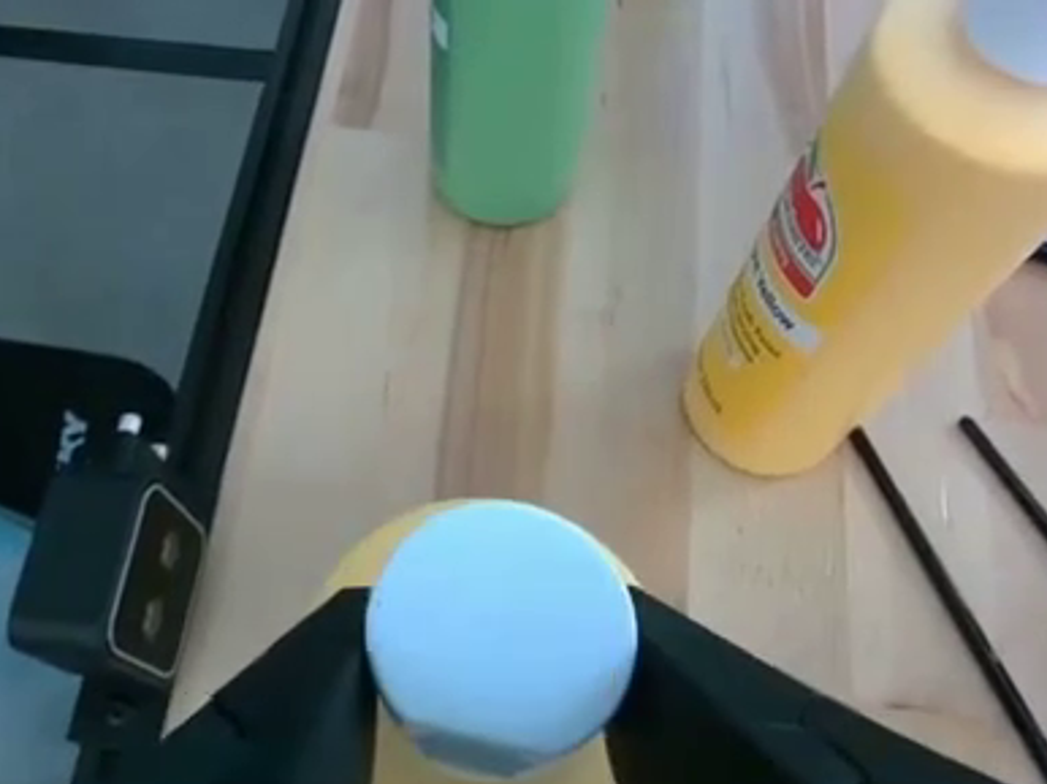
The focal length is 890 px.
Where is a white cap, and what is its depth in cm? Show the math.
Position in the image: (500, 614)
Opposite edges: (441, 513), (562, 756)
Span in pixels = √((562 − 441)² + (756 − 513)²) = 271 px
Physical span ≈ 2.7 cm
Depth = focal length × physical span ÷ span in pixels = 890 × 2.7 ÷ 271 = 8.9 cm
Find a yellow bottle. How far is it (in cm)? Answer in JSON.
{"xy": [1002, 93], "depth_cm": 14.3}
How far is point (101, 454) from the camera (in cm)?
21.8
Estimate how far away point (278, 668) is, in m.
0.081
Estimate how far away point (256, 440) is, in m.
0.276
